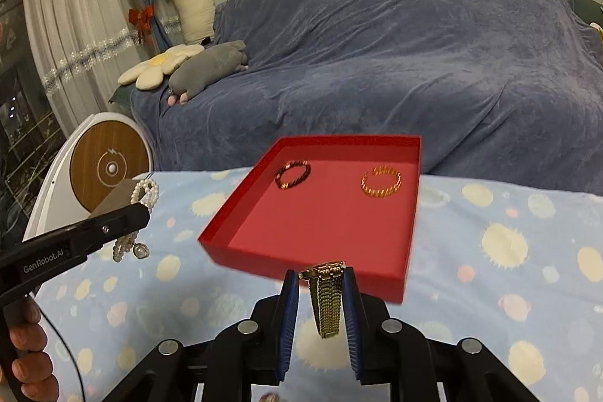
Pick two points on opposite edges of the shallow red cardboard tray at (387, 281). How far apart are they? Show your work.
Physical size ≈ 24.7 cm
Opposite edges: (232, 192), (414, 221)
Apparent size = sqrt((414 - 232)^2 + (221 - 192)^2) = 184 px
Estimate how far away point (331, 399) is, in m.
0.18
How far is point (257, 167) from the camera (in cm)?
39.9
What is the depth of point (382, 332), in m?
0.07
